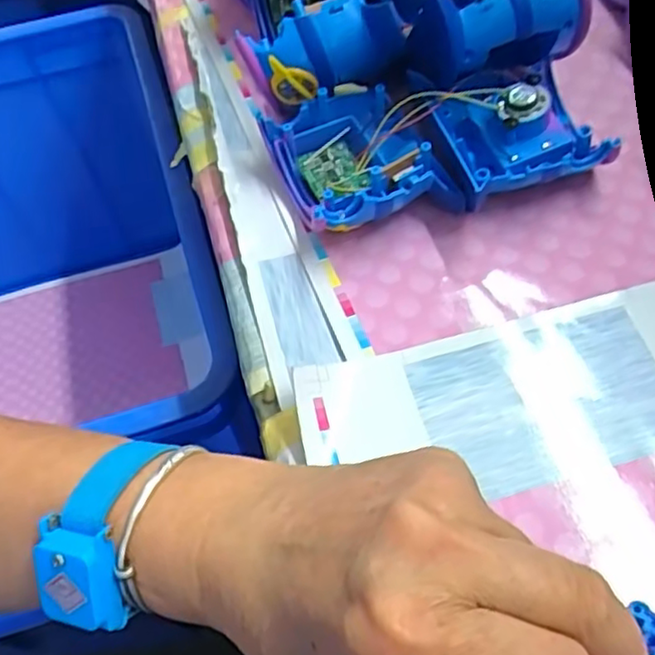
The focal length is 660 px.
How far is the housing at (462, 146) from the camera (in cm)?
34.8
